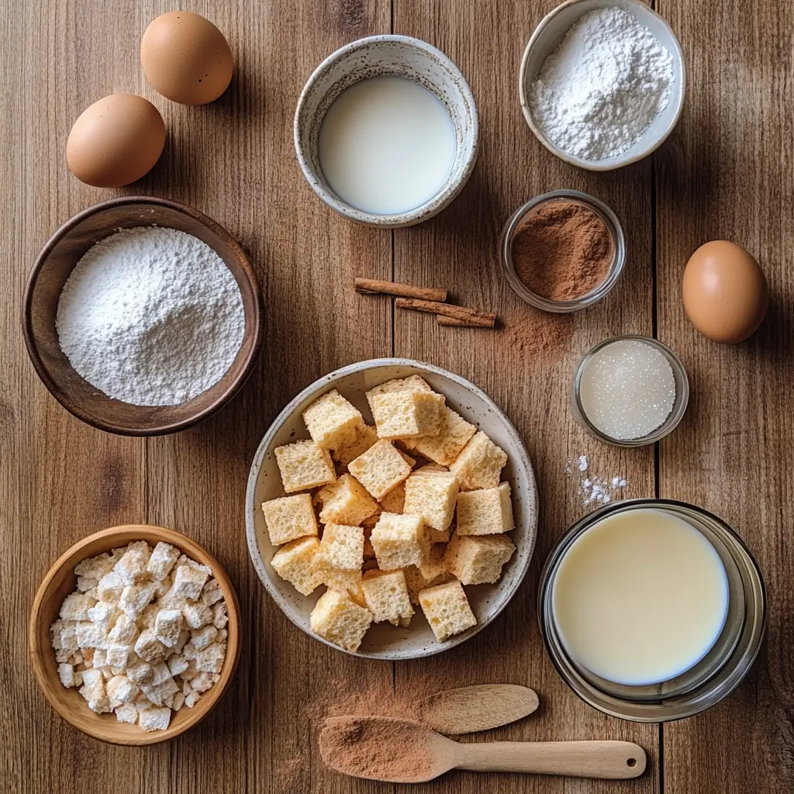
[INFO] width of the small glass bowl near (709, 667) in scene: 0.122 m
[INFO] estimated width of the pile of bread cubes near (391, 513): 0.139 m
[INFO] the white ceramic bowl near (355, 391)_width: 0.166 m
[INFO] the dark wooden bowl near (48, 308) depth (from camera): 0.664 m
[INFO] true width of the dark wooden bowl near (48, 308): 0.131 m
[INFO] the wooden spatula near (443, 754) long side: 0.188 m
